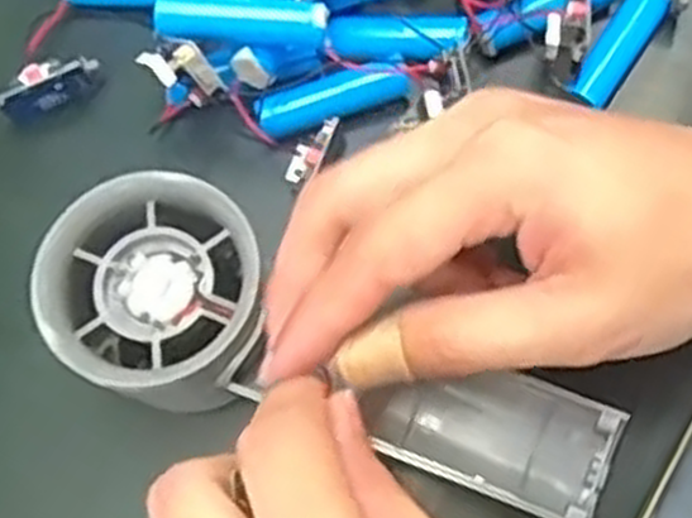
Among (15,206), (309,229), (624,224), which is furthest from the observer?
(15,206)

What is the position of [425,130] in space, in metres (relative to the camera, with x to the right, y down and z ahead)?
(0.020, -0.032, 0.253)

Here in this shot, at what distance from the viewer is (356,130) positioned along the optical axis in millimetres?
341

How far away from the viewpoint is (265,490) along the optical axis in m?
0.211

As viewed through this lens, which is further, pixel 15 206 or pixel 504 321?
pixel 15 206

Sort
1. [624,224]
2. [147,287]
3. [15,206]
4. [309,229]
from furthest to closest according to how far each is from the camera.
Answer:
[15,206], [147,287], [309,229], [624,224]

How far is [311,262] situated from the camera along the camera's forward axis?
0.258m

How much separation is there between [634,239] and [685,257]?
1.5 cm

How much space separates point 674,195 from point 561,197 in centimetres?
2.9

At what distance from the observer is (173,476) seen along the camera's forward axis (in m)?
0.230

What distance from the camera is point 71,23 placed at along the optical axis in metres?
0.354

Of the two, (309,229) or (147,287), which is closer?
(309,229)

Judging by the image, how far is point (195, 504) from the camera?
0.223 meters

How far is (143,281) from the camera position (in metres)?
0.289

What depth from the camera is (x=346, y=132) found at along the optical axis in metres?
0.342

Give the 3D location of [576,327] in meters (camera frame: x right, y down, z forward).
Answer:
(0.056, 0.017, 0.242)

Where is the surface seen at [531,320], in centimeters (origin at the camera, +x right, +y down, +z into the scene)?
(4.6, 1.5, 24.4)

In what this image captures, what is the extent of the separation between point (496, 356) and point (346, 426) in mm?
40

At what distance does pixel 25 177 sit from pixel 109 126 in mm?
31

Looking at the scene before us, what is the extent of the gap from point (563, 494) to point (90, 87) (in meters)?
0.200

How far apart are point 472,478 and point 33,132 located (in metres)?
0.184

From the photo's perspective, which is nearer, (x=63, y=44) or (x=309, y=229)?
(x=309, y=229)

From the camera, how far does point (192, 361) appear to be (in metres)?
0.273
